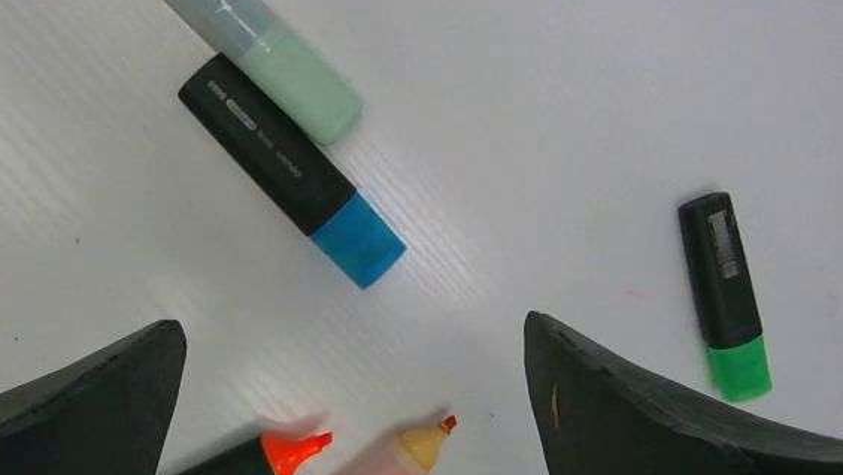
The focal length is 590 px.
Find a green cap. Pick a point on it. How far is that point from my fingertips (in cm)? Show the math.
Where the fingertips would meet: at (352, 328), depth: about 14.9 cm
Green cap: at (739, 368), depth: about 28.4 cm
Forward = object depth - fingertip depth = 28.4 - 14.9 = 13.5 cm
Right of the fingertips: about 18.3 cm
Down from the fingertips: about 3.7 cm
Straight-line distance = sqrt(forward^2 + right^2 + down^2) = sqrt(13.5^2 + 18.3^2 + 3.7^2) = 23.0 cm
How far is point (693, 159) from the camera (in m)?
0.274
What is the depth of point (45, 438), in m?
0.086
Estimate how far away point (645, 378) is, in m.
0.099
